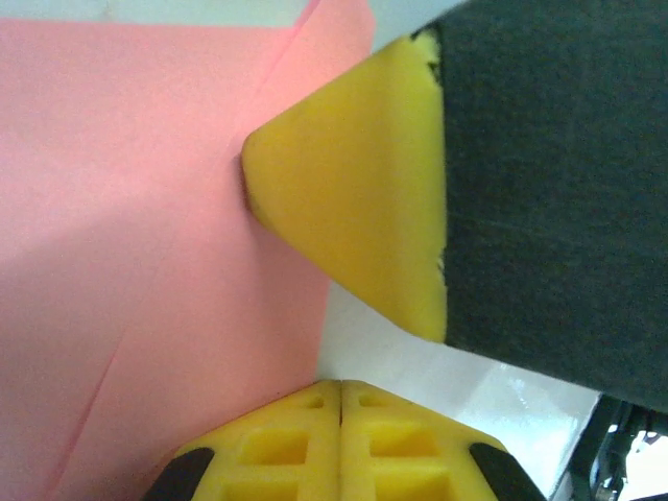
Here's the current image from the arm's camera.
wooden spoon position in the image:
Not in frame
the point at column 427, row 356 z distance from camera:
12 centimeters
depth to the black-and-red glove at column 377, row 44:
Not visible
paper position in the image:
column 136, row 261
